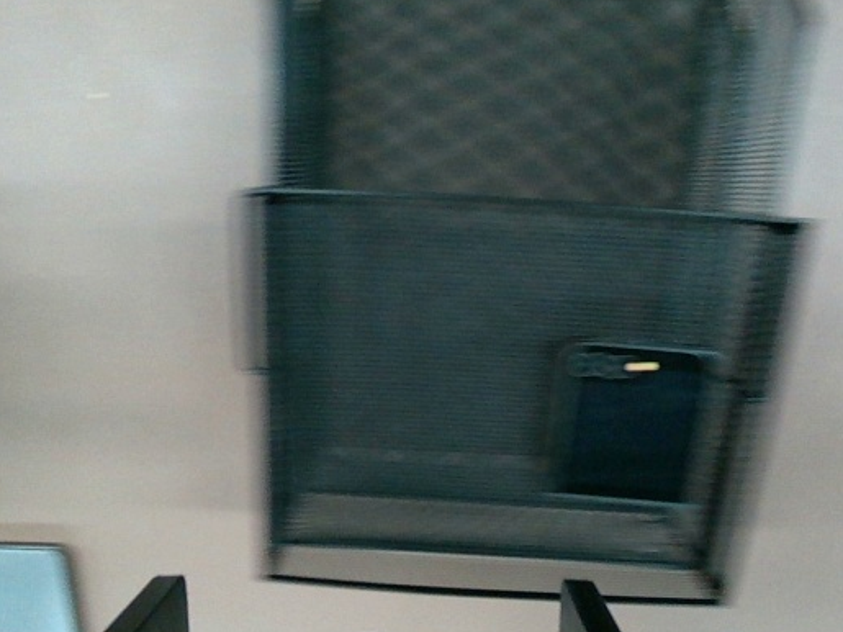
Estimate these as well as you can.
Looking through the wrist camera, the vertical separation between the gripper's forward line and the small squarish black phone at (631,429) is 10 mm up.
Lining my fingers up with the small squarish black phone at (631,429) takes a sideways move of 117 mm to the right.
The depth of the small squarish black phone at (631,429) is 315 mm.
